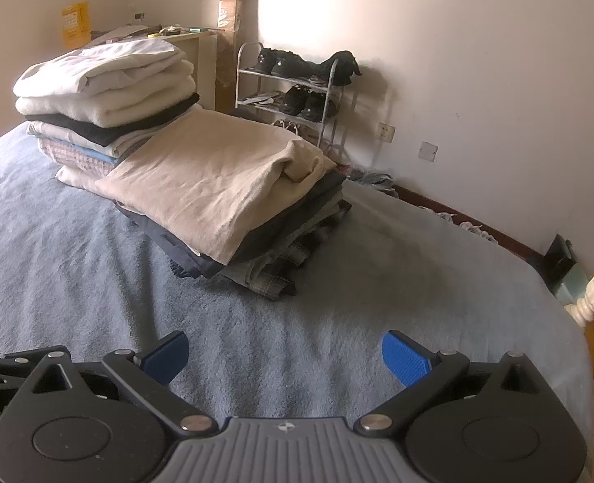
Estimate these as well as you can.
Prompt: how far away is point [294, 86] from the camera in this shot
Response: 125.4 cm

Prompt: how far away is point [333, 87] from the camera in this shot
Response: 116.6 cm

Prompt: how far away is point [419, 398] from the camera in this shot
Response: 6.1 cm

